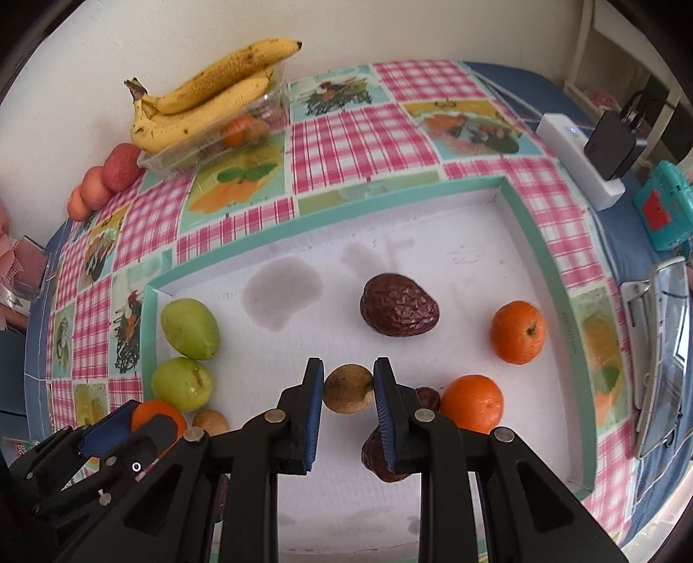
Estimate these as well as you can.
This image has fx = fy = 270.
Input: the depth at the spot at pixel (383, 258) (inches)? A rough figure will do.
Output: 7 inches
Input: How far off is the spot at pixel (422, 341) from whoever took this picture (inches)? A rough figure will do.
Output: 6 inches
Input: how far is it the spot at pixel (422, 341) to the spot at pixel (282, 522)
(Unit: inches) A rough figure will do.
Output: 6 inches
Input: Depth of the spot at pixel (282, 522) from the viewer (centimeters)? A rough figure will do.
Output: 13 centimeters
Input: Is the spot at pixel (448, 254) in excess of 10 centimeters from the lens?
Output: yep
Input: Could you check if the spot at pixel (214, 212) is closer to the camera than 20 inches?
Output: yep
